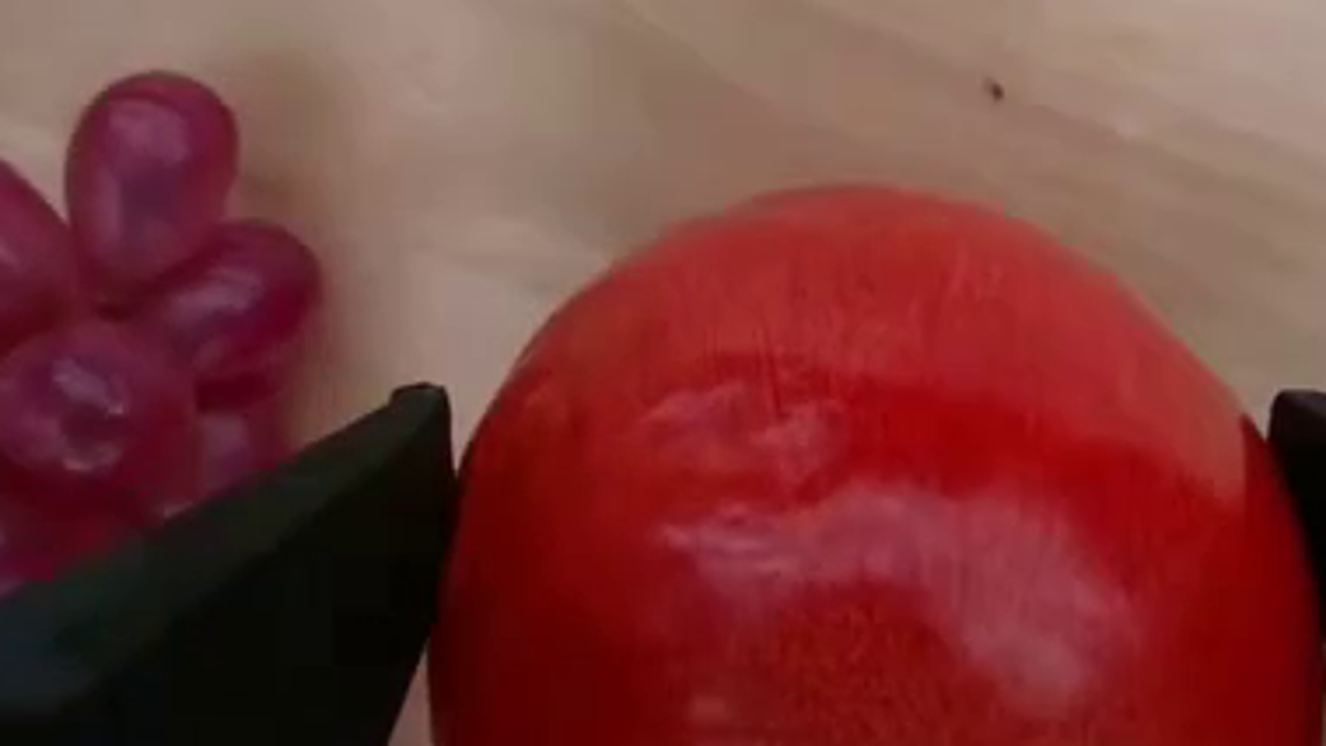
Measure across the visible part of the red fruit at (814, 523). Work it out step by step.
Physical span ≈ 6.4 cm
Edges: (460, 523), (1292, 523)
Span in the image = 1292 - 460 = 832 px
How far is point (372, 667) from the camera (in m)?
0.086
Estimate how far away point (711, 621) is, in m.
0.075
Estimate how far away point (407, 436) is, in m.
0.092
